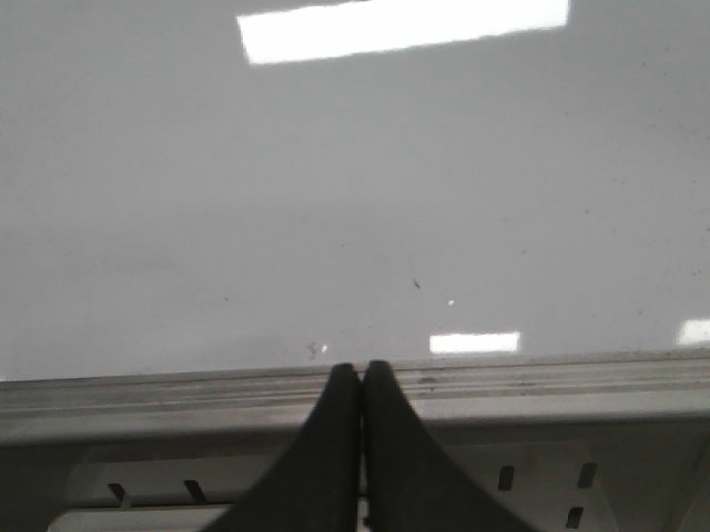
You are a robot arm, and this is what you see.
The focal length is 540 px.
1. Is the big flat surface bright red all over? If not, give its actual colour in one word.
Grey
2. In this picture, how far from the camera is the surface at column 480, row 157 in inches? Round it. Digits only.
7
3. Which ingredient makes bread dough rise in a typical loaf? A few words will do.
Yeast
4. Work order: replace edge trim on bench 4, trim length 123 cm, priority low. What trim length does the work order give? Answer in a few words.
123 cm
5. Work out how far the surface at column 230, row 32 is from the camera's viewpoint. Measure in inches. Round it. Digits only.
8
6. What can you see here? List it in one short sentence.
I can see a glossy flat panel with light reflections and small marks, a metal strip along its edge, slotted parts below it and a dark gripper.
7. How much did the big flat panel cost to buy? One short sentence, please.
I can't tell its price from a photo.
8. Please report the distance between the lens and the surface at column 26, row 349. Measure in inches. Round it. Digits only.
7
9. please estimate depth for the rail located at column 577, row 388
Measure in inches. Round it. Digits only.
6
